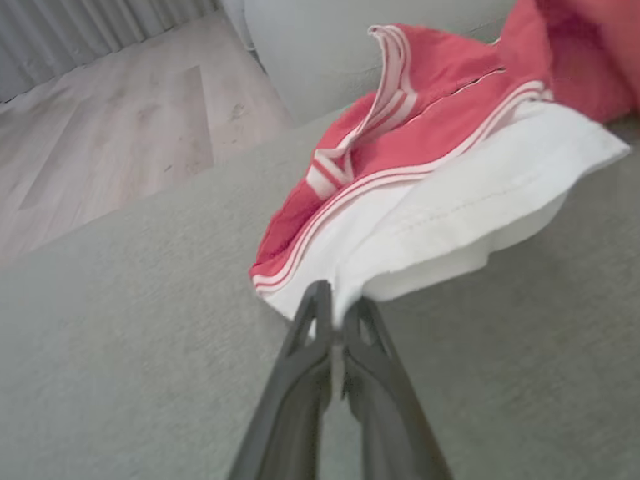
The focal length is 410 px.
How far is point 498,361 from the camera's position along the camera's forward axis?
14.9 cm

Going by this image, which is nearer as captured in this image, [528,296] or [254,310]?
[528,296]

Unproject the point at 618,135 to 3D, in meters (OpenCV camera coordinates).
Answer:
(0.160, -0.056, 0.212)

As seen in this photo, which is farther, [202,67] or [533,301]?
[202,67]

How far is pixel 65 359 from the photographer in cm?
23.2

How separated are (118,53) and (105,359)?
11.513 ft

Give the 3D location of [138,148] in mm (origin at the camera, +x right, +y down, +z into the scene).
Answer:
(-652, -330, 1514)

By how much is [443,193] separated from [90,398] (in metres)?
0.195

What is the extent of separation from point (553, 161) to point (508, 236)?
3.3 cm

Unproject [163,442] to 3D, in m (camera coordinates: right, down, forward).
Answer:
(-0.066, 0.086, 0.169)

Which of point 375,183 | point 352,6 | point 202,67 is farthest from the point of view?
point 202,67

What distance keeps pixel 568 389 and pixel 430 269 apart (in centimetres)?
8.0

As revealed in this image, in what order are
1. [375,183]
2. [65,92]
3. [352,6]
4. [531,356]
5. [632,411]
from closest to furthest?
[632,411], [531,356], [375,183], [352,6], [65,92]

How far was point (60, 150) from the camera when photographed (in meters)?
1.774

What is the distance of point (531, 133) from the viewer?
0.137 meters

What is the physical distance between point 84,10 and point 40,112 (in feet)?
3.439

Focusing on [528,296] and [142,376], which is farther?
[142,376]

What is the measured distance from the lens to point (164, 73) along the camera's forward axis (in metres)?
2.207

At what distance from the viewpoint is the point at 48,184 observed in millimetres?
1536

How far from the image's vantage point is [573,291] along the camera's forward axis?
0.159 metres

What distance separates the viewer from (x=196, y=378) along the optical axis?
18.7cm

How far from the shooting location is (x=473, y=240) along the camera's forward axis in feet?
0.344

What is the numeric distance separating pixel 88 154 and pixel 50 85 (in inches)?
71.08
